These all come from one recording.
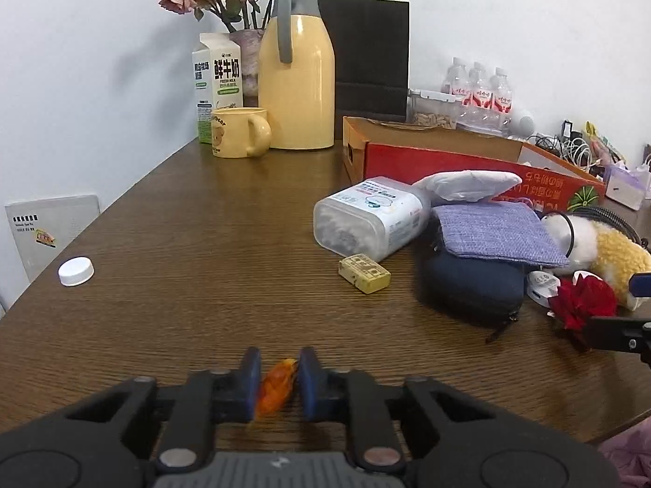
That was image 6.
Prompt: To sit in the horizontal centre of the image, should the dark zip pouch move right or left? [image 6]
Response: Left

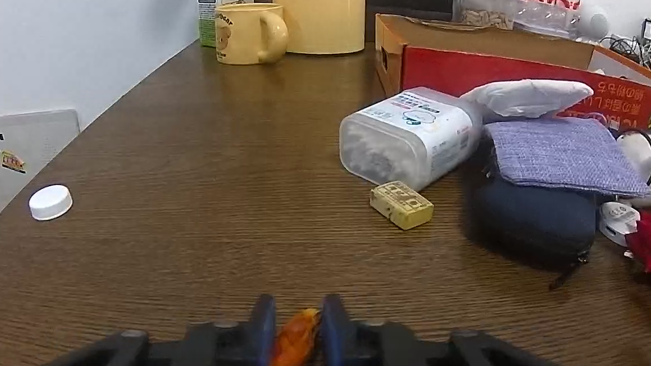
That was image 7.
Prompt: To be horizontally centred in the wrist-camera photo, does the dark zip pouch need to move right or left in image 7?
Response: Left

